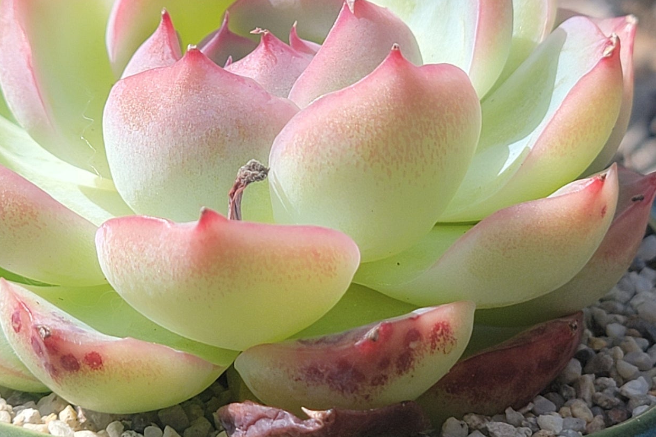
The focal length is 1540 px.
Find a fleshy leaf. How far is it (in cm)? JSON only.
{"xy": [501, 249], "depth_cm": 22.0}
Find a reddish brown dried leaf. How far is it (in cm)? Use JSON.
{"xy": [319, 422], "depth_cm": 21.4}
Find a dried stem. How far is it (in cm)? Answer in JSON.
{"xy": [242, 183], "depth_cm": 21.6}
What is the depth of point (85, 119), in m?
0.260
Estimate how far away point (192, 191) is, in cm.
22.5
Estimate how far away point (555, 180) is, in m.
0.235
